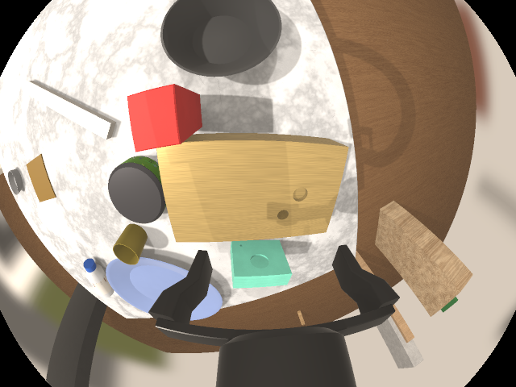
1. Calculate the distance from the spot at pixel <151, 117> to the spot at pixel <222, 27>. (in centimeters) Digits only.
14.9
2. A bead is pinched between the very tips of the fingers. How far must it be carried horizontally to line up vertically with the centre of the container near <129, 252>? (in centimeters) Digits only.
20.9
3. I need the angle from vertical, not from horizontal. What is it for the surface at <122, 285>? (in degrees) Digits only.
64
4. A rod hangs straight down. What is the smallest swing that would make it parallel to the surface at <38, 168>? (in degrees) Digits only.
90
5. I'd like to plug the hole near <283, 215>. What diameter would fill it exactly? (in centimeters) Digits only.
1.4
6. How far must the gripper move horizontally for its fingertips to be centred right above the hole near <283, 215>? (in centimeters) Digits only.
3.9
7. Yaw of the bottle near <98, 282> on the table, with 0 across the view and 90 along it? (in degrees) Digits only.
81
